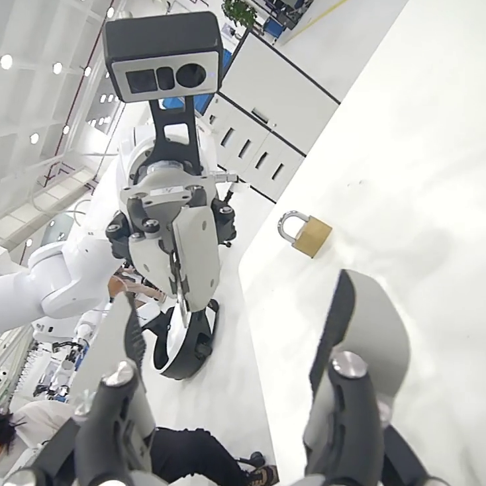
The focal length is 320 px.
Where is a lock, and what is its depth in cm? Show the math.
Position in the image: (305, 233)
Opposite edges: (292, 246), (311, 216)
Size in pixels = √((311 - 292)² + (246 - 216)²) = 36 px
Physical size ≈ 4.3 cm
Depth = focal length × physical size / size in pixels = 320 × 4.3 / 36 = 38.2 cm
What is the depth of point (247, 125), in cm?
200.3
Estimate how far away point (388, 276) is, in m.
0.27
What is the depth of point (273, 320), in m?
0.43
